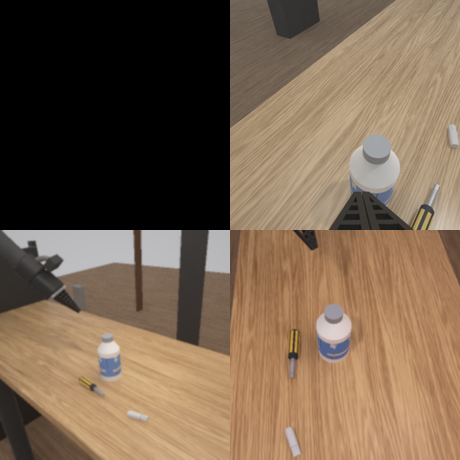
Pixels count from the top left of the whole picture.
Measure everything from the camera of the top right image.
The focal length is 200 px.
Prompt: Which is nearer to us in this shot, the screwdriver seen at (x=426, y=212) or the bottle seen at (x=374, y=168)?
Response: The bottle

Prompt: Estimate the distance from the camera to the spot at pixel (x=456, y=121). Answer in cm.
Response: 39.2 centimetres

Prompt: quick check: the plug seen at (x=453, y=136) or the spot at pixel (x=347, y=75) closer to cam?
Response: The plug seen at (x=453, y=136)

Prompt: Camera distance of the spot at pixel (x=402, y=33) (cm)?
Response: 66.1 centimetres

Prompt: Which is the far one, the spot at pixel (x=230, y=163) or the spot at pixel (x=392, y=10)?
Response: The spot at pixel (x=392, y=10)

